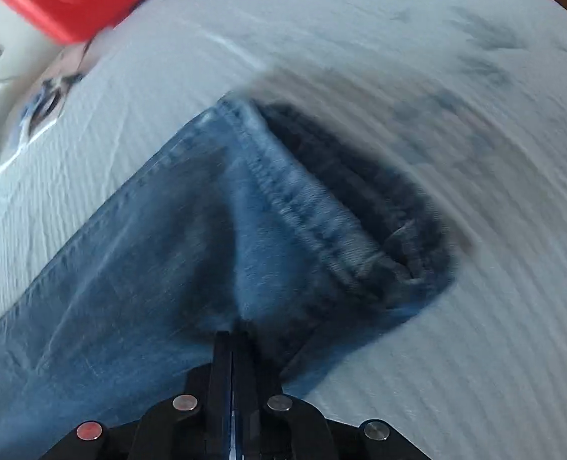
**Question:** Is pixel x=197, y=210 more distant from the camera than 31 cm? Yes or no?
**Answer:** No.

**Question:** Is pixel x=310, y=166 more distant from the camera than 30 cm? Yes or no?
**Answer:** No.

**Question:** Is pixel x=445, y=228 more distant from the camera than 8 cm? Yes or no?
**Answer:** Yes.

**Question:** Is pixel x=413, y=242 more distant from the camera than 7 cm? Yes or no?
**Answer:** Yes.

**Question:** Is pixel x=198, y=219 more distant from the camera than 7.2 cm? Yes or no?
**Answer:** Yes.

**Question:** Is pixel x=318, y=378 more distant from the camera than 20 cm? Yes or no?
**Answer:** No.

